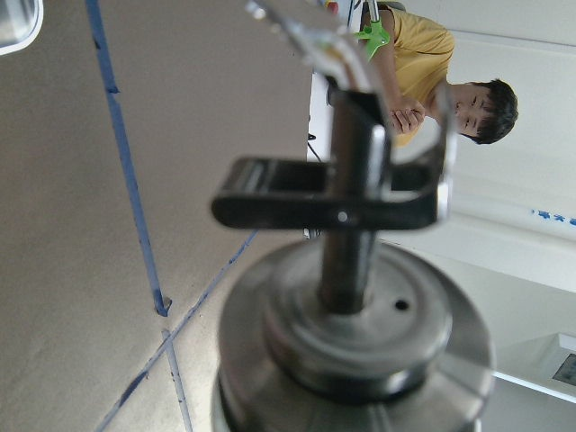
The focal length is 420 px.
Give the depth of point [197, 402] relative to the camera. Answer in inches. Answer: Roughly 21.6 in from the viewpoint.
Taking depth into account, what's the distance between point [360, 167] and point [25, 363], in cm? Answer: Just about 26.6 cm.
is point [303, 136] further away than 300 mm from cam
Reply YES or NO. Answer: YES.
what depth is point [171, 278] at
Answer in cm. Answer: Around 40.9 cm.
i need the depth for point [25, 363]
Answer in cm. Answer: 26.7 cm from the camera.
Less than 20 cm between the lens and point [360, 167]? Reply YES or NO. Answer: YES.
